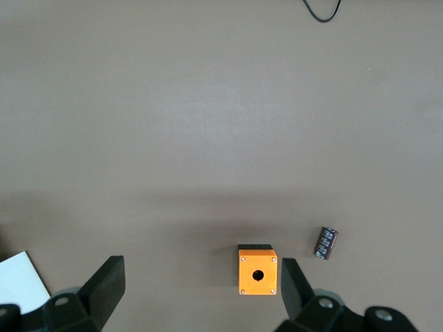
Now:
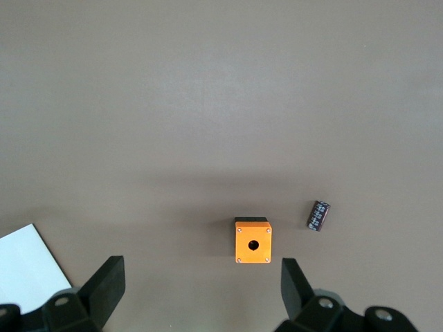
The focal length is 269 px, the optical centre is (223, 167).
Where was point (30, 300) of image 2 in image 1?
out of view
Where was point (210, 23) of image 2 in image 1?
[212, 48]
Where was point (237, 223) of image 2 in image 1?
[240, 251]
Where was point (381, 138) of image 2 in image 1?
[389, 162]
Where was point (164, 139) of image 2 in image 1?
[165, 163]
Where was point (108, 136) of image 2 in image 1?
[107, 160]
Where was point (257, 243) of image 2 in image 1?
[261, 273]
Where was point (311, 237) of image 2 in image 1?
[318, 266]
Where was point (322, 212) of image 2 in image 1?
[330, 239]
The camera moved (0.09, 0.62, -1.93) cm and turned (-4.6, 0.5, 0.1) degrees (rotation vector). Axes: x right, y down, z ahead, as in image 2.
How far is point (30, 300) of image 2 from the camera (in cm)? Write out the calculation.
Same point in image 1: out of view, so can't triangulate
Depth ~ 51.0 cm
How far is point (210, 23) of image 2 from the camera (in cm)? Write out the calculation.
Same point in image 1: (212, 48)
Lens distortion: small
Without the rotation = (212, 48) rotated by (4.6, -0.5, -0.1) degrees = (209, 21)
Disparity in y = 21 - 23 = -2 px, too small to triangulate
Depth ~ 53.9 cm
